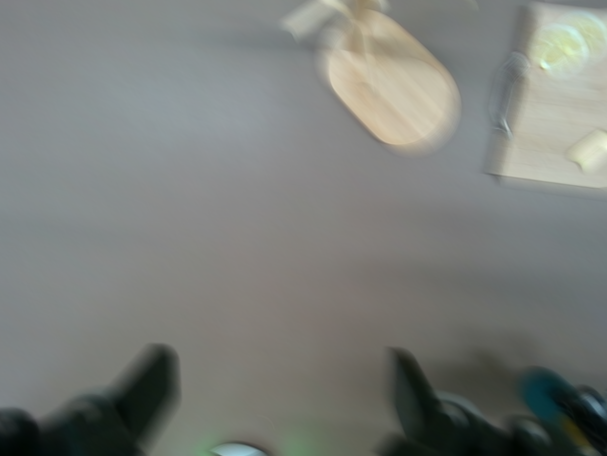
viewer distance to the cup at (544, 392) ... 58.2 centimeters
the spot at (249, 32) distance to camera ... 54.5 centimeters
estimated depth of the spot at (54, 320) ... 66.0 centimeters
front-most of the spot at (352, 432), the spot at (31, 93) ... the spot at (31, 93)
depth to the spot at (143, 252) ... 62.5 centimeters
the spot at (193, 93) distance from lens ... 56.6 centimeters
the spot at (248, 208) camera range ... 59.9 centimeters
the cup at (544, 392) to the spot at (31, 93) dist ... 94.6 centimeters
